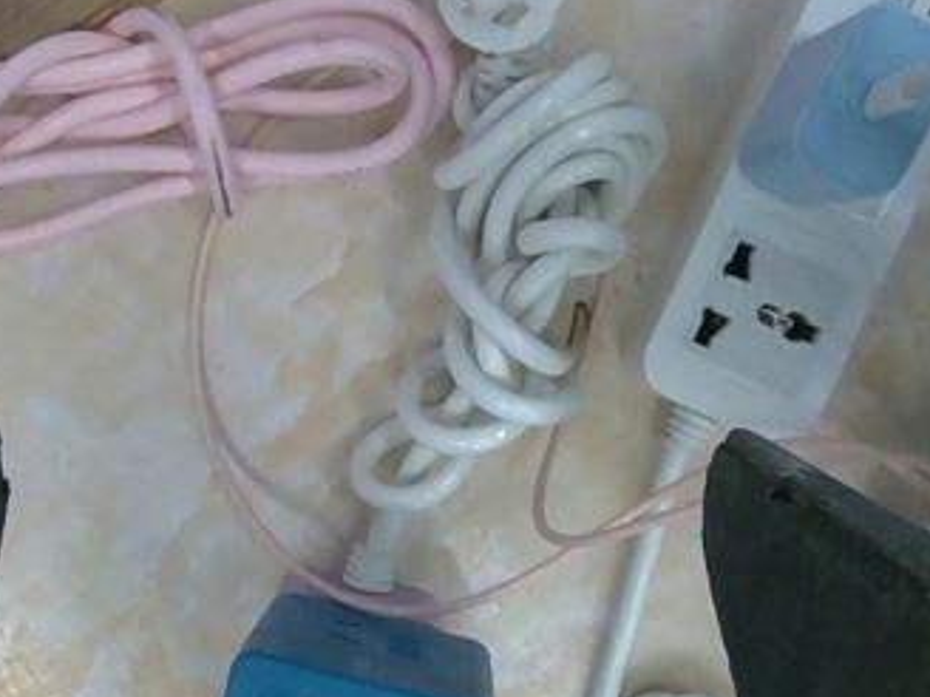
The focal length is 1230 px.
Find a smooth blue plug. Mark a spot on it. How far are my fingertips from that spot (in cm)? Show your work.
Where the fingertips would meet: at (340, 463), depth: about 14.9 cm
Smooth blue plug: at (826, 154), depth: about 27.6 cm
Ahead = object depth - fingertip depth = 27.6 - 14.9 = 12.7 cm
Right of the fingertips: about 11.0 cm
Down from the fingertips: about -5.3 cm
Straight-line distance = sqrt(ahead^2 + right^2 + down^2) = sqrt(12.7^2 + 11.0^2 + (-5.3)^2) = 17.6 cm
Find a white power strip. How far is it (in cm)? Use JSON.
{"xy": [775, 276], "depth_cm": 32.1}
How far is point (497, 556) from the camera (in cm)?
35.3
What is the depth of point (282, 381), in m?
0.355
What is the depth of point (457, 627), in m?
0.353
